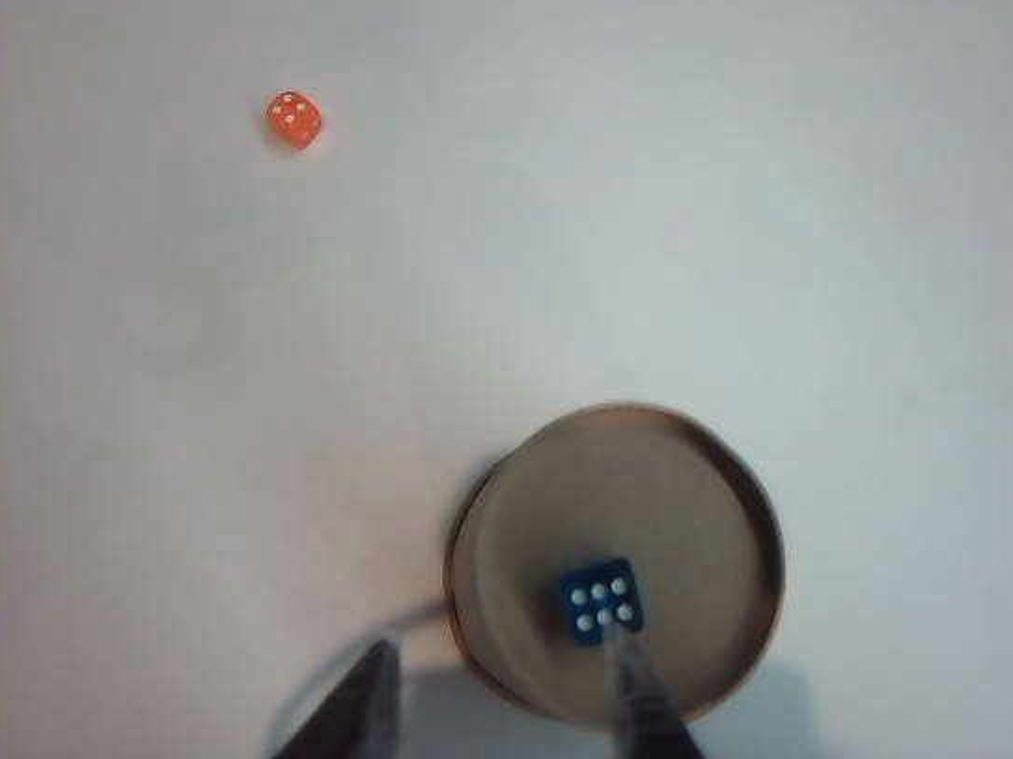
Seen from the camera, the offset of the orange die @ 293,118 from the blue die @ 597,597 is 9 cm left, 10 cm up and 12 cm forward.
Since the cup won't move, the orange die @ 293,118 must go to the right in the image to meet it.
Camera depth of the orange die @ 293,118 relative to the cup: farther.
